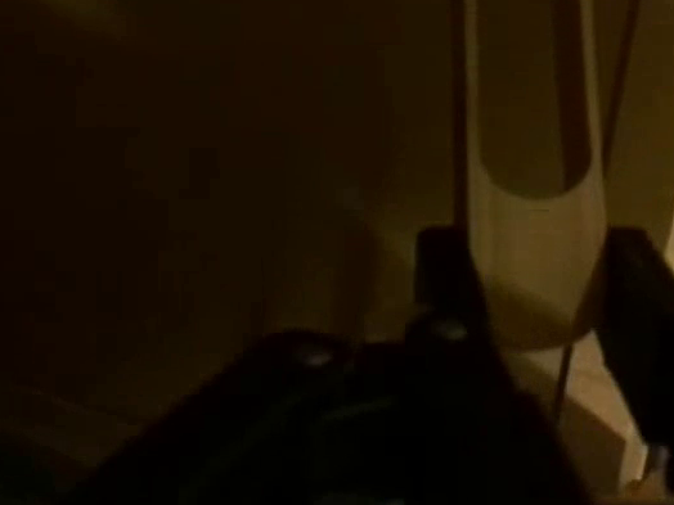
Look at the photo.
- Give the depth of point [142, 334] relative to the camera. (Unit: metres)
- 0.315 metres
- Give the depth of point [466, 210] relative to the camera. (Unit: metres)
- 0.162 metres
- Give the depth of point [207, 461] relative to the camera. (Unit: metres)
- 0.101 metres
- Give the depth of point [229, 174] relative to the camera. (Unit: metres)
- 0.291 metres
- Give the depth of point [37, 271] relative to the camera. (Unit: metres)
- 0.331 metres
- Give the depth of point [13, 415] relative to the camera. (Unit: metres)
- 0.343 metres
